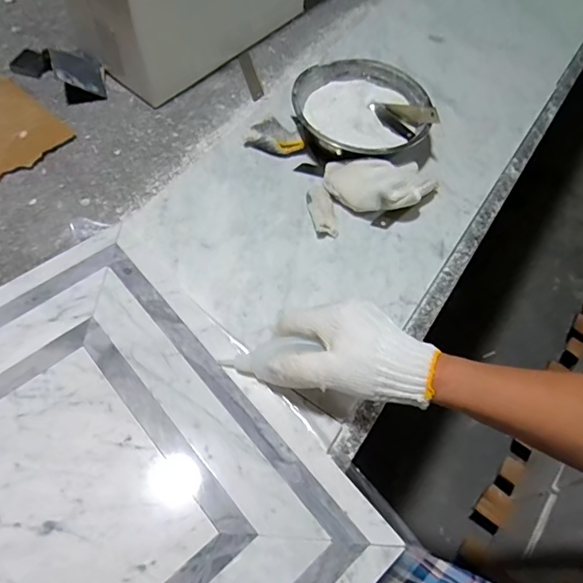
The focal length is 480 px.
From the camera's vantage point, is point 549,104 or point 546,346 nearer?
point 549,104

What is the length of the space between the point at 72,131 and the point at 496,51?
0.639m

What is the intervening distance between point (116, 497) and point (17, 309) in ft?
0.648

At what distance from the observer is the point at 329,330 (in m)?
0.376

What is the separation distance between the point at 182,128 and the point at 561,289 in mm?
1427

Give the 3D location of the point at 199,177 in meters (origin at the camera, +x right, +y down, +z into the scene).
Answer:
(-0.107, -0.133, 0.554)

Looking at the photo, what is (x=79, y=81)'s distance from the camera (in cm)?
60.2

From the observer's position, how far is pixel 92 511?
13.94 inches

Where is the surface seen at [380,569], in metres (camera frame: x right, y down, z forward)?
(0.066, 0.207, 0.354)

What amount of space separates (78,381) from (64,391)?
1.3cm

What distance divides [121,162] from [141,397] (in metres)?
0.307

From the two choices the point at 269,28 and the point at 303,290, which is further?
the point at 269,28

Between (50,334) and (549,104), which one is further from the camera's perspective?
(549,104)

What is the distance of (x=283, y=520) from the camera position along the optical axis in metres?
0.364

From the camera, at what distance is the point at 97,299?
1.471ft

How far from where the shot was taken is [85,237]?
1.666ft

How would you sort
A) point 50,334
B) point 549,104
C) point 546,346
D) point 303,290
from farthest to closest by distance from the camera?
point 546,346, point 549,104, point 303,290, point 50,334

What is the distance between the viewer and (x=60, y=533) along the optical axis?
0.348 meters

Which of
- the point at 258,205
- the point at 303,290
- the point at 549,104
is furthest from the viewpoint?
the point at 549,104

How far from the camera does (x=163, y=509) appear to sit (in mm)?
359

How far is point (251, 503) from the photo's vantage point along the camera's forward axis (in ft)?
1.209

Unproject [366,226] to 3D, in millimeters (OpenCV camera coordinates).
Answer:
(84, -73, 532)

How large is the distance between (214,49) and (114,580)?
2.052 feet
